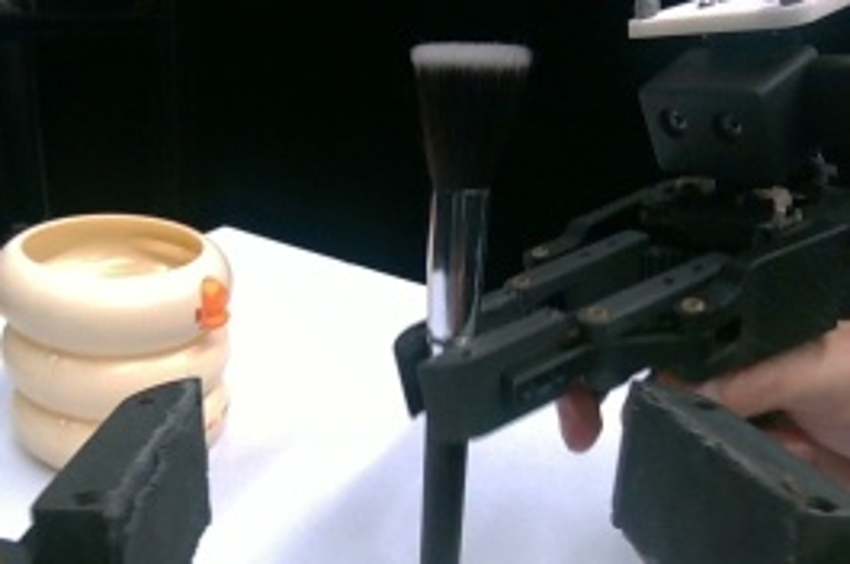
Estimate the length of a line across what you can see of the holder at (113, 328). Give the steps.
Physical size ~ 10.0 cm
Opposite edges: (0, 353), (228, 315)
Apparent size = sqrt((228 - 0)**2 + (353 - 315)**2) = 231 px
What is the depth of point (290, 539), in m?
0.302
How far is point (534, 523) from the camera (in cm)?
33.0
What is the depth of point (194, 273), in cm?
29.3
